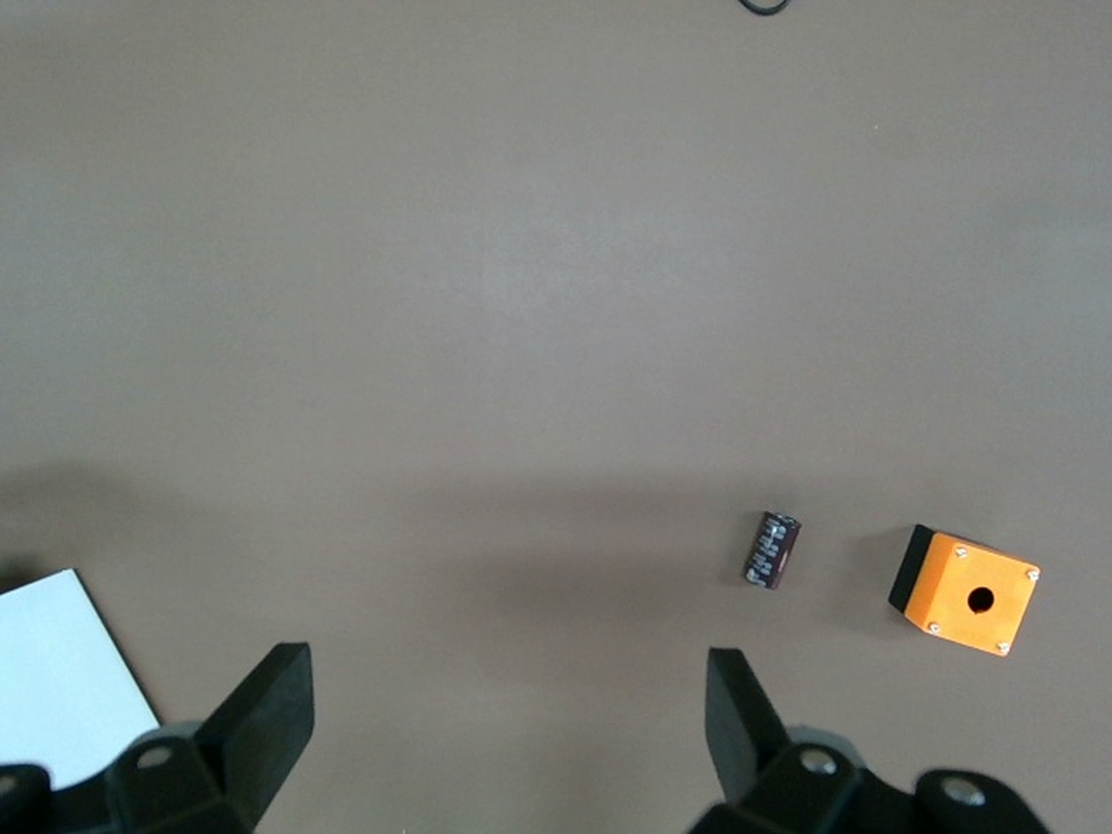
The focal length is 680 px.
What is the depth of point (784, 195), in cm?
56.5
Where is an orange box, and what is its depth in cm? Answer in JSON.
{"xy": [966, 591], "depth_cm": 53.5}
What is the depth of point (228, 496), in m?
0.607
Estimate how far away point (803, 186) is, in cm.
56.4
